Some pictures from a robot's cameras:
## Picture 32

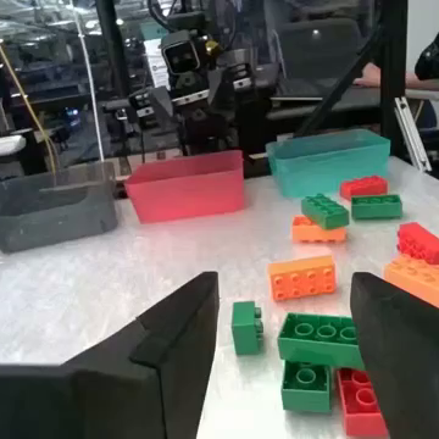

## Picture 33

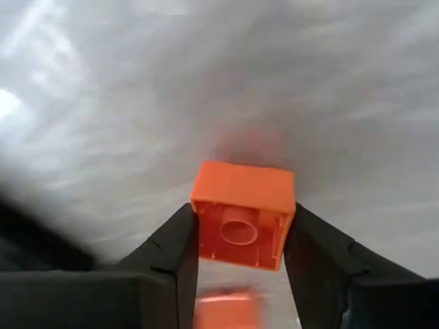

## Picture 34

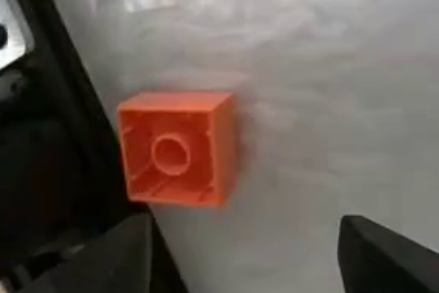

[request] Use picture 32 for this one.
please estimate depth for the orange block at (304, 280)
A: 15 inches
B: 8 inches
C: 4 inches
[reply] A
